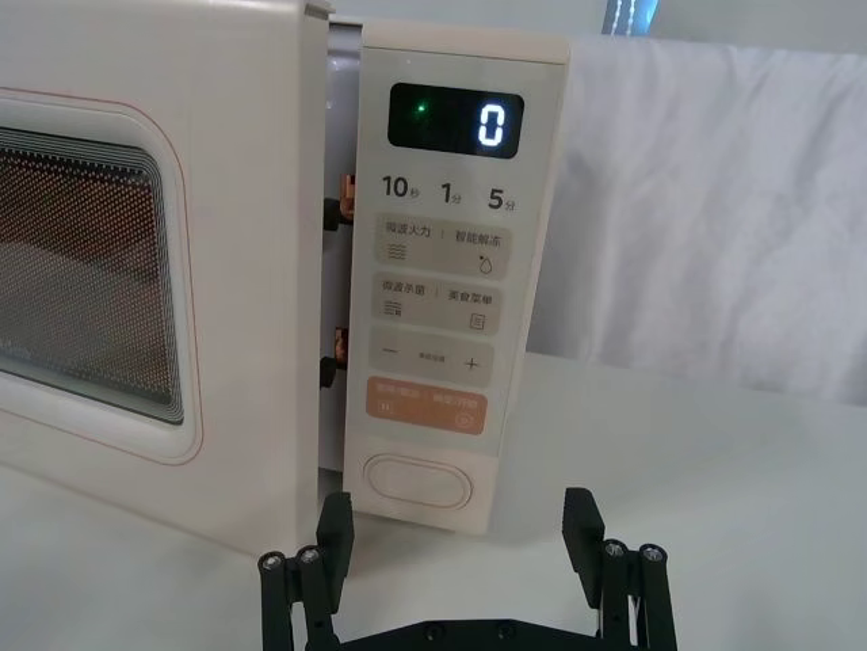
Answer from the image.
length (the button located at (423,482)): 6 cm
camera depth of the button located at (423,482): 28 cm
